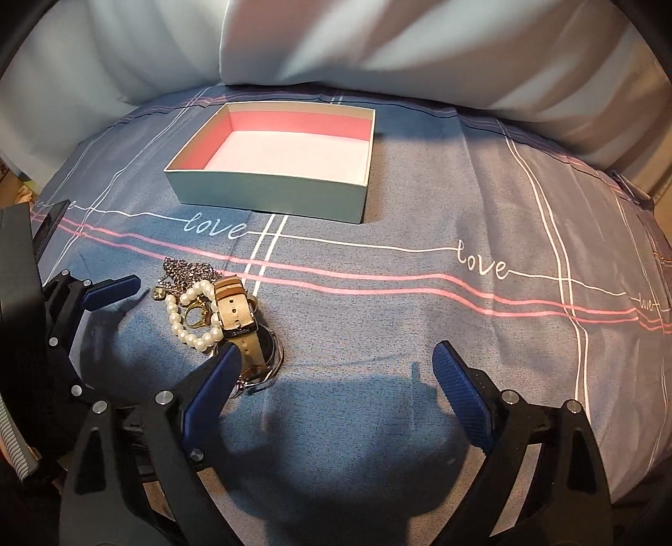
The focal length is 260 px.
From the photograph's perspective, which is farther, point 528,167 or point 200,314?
point 528,167

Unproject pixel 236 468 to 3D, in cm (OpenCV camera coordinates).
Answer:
(-6.3, 12.4, 11.9)

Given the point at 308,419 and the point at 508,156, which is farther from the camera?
the point at 508,156

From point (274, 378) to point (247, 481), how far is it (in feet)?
0.247

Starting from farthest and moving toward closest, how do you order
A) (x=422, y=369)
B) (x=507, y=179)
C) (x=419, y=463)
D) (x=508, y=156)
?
1. (x=508, y=156)
2. (x=507, y=179)
3. (x=422, y=369)
4. (x=419, y=463)

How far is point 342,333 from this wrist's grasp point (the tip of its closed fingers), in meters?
0.048

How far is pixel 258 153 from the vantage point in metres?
0.286

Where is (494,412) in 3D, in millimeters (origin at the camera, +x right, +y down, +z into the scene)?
(53, 46, 64)

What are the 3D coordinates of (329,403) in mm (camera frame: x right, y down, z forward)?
(-4, 83, 147)

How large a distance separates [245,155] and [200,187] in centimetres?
9.3

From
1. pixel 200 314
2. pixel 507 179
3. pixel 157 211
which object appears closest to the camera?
pixel 200 314

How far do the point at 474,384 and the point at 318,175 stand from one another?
0.814 feet

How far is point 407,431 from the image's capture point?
13.3 cm

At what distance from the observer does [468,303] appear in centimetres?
18.4

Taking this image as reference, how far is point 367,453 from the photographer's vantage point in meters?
0.126

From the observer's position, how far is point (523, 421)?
54 mm

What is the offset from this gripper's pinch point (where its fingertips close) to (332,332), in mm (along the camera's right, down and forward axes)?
(-3, 6, 48)

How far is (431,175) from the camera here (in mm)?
268

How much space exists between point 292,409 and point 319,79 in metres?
0.440

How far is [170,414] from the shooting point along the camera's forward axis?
0.062m

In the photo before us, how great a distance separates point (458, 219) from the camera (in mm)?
228

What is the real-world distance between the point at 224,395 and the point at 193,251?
0.164 m

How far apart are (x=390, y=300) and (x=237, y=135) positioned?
30.1 centimetres

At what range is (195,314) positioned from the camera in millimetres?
182

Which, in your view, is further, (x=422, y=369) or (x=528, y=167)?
(x=528, y=167)

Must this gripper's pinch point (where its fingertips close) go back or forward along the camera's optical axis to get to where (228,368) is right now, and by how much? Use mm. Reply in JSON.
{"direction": "back", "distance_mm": 32}

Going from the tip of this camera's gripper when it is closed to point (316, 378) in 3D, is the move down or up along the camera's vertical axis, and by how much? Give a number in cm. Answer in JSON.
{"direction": "down", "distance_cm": 3.3}
